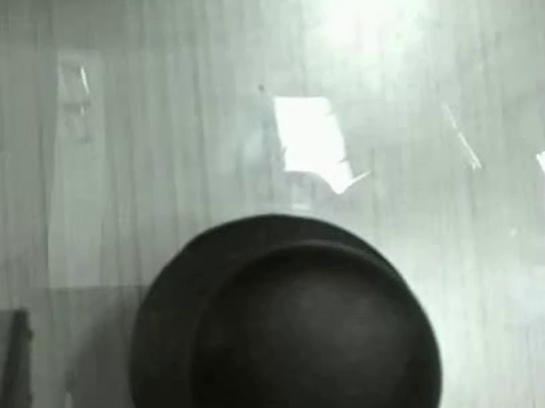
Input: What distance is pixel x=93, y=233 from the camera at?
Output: 8.9 in or so.
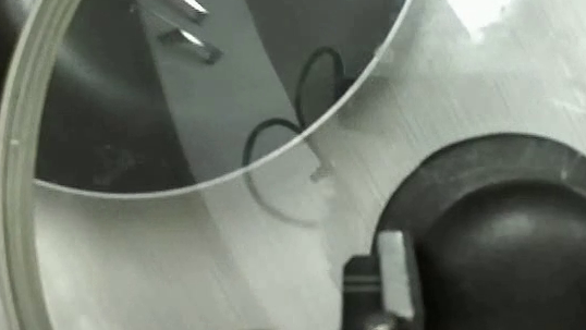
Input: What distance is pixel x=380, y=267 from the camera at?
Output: 5.9 in or so.
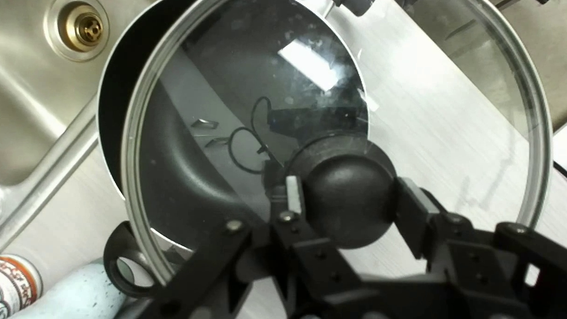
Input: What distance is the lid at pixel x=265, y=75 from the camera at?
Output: 7.8 in or so.
